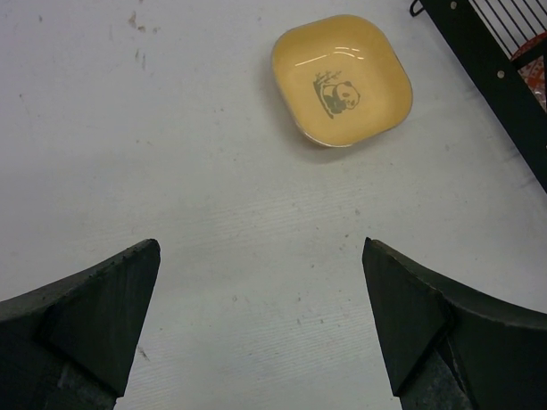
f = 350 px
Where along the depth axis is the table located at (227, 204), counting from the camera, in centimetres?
~36.3 cm
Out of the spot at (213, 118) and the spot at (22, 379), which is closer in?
the spot at (22, 379)
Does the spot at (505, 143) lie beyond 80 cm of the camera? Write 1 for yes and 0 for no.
0
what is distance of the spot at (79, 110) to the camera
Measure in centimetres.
~35.9 cm
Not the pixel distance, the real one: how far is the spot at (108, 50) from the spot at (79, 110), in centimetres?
~7.6 cm
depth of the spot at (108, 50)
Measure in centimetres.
~37.7 cm
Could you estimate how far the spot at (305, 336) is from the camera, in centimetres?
~34.8 cm
